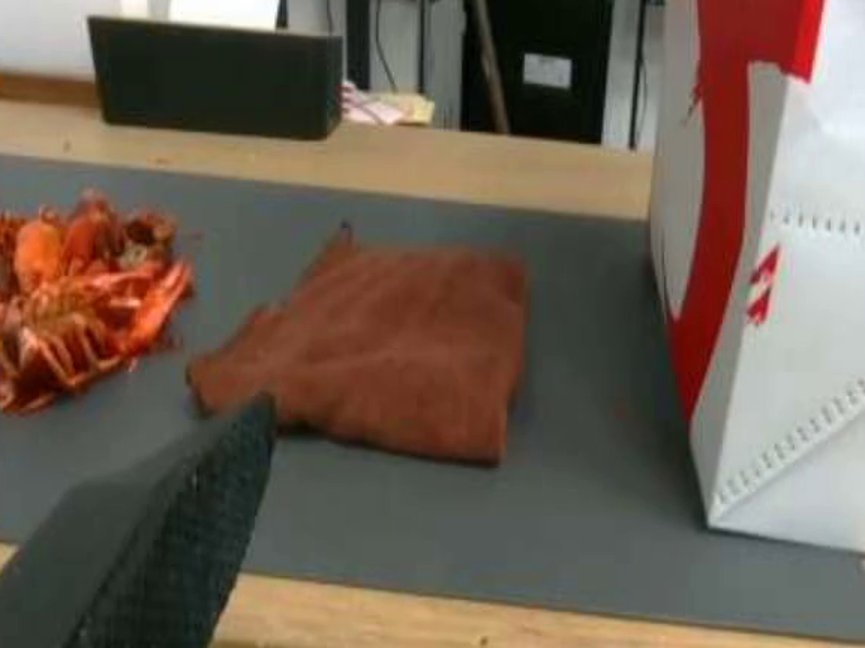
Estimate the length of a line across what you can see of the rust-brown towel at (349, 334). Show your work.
Real size ~ 14.1 cm
Edge pixels: (249, 316), (522, 366)
Size in pixels = sqrt((522 - 249)**2 + (366 - 316)**2) = 278 px
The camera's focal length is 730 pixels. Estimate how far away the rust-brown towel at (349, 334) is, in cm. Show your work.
Distance = focal length * real size / size in pixels = 730 * 14.1 / 278 = 37.0 cm
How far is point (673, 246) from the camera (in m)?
0.36
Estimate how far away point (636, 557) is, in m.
0.27
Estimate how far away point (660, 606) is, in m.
0.25
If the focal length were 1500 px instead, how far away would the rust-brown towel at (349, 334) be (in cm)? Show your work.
Distance = focal length * real size / size in pixels = 1500 * 14.1 / 278 = 76.1 cm
